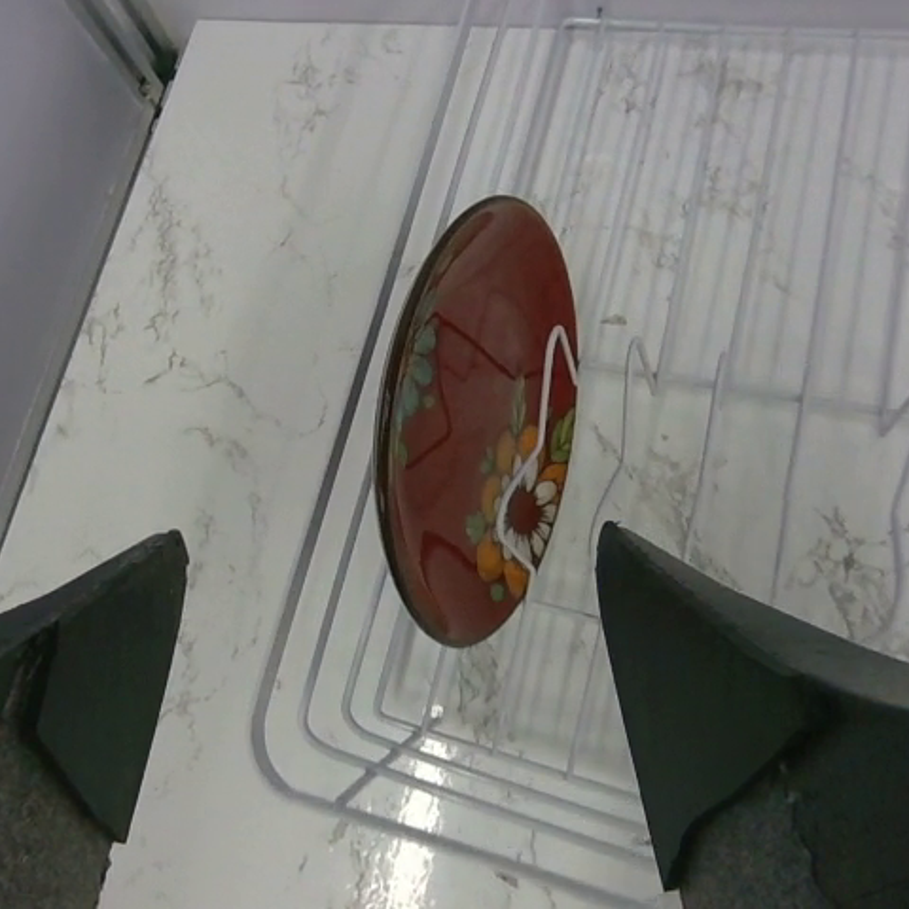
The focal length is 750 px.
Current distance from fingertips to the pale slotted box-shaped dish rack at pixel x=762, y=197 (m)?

about 0.310 meters

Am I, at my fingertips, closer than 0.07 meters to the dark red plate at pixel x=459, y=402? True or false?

false

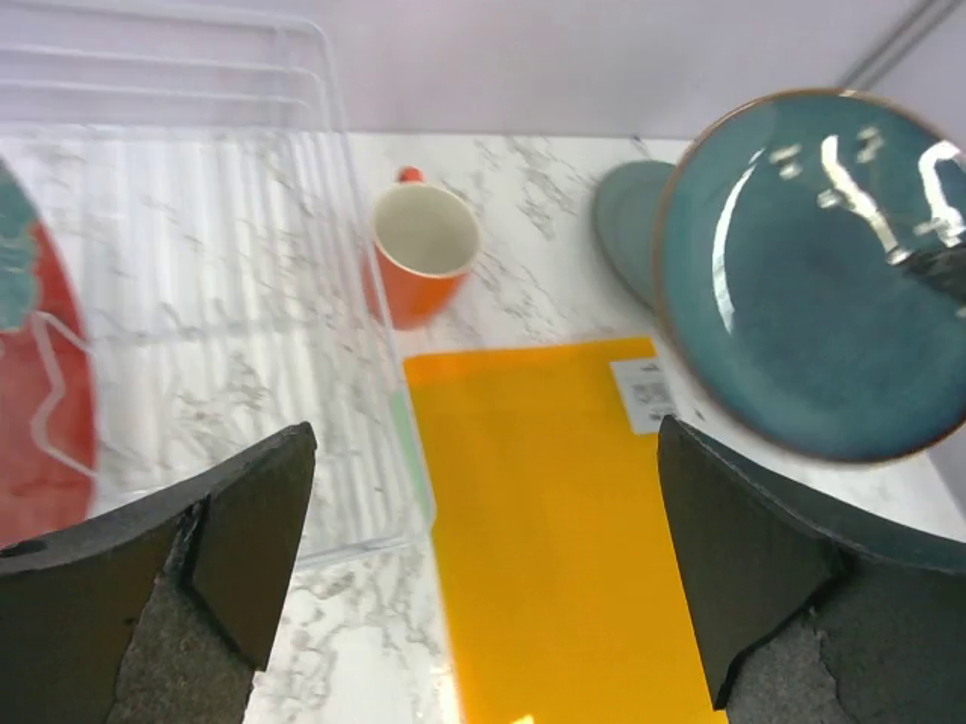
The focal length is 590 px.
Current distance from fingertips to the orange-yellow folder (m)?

about 0.330 meters

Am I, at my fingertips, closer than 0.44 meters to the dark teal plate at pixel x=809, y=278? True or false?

true

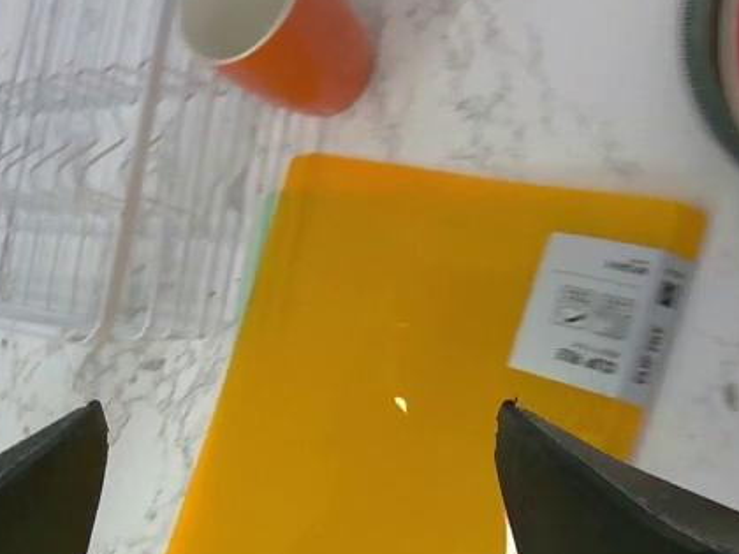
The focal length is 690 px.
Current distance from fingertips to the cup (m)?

about 0.326 meters

